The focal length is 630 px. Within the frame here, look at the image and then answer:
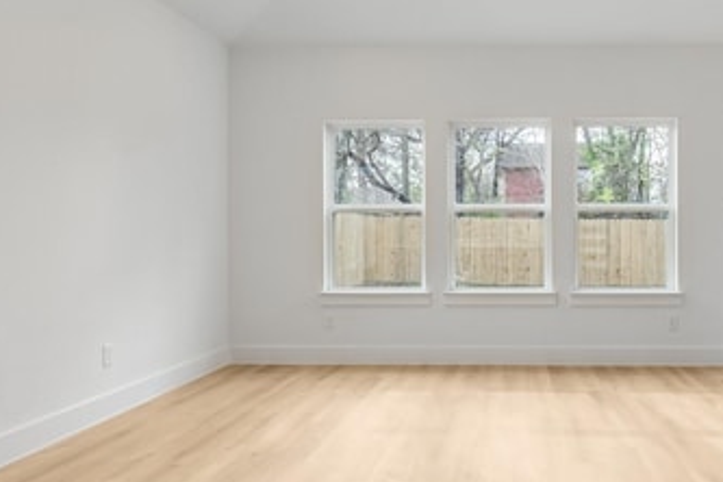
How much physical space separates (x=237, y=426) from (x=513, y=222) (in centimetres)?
261

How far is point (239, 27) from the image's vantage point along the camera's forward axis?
509 centimetres

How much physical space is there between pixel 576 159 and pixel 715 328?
69.1 inches

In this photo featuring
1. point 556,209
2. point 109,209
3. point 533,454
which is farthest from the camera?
point 556,209

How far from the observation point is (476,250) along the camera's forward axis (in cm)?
511

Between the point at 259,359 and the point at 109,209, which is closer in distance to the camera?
the point at 109,209

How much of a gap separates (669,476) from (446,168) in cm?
309

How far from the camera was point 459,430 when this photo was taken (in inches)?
131

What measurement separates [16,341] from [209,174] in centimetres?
208

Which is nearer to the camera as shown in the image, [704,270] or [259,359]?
[704,270]

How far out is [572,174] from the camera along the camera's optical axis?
4865 millimetres

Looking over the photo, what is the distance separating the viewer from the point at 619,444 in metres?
2.96

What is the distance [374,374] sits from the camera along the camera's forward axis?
190 inches

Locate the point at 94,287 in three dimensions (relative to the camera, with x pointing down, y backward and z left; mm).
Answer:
(256, -3901, 1415)

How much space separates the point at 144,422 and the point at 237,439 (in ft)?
2.32

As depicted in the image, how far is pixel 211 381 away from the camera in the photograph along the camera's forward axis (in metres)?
4.85

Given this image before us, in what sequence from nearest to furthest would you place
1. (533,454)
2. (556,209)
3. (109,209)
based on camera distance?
(533,454)
(109,209)
(556,209)

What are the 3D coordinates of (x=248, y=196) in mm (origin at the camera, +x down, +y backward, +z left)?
(-362, -5415, 848)

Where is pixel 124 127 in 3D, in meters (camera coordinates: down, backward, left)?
(-0.68, -4.16, 1.35)

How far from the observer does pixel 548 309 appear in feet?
16.1

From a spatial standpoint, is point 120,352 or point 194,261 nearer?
point 120,352

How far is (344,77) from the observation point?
523 centimetres

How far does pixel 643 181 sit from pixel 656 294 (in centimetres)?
93
